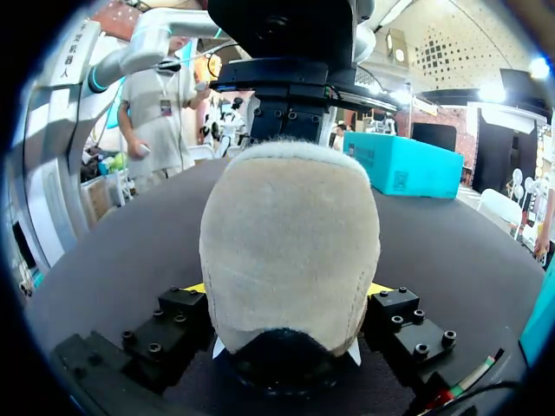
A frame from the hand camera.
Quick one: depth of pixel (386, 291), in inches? Approx. 3.0 inches.
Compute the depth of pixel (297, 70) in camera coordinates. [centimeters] Approx. 8.6 centimeters.
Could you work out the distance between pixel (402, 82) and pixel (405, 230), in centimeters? Approx. 666.7 centimeters.
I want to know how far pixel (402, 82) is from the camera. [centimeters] Approx. 393.8 centimeters.
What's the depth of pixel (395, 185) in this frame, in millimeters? Approx. 376 millimeters.
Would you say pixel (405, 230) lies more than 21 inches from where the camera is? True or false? False.
